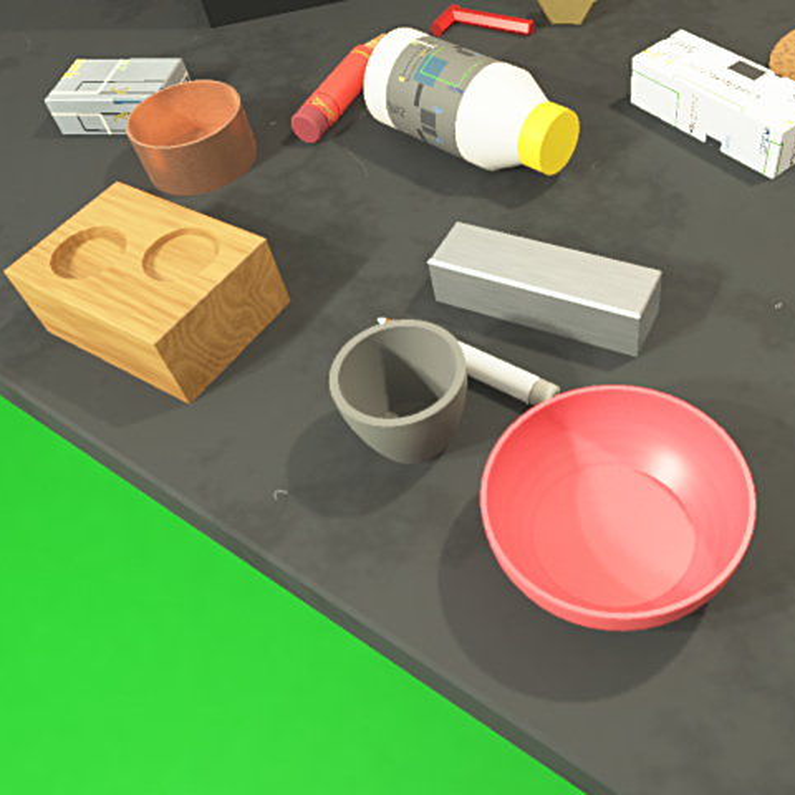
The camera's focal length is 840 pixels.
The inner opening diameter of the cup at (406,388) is 4 cm.
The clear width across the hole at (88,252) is 3 cm.
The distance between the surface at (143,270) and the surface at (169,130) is 15 cm.
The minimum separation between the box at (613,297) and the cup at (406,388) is 4 cm.
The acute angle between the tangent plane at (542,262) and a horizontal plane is 0 deg.
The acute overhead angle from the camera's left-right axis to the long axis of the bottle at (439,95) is 44 deg.
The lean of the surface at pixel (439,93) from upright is 43 deg.
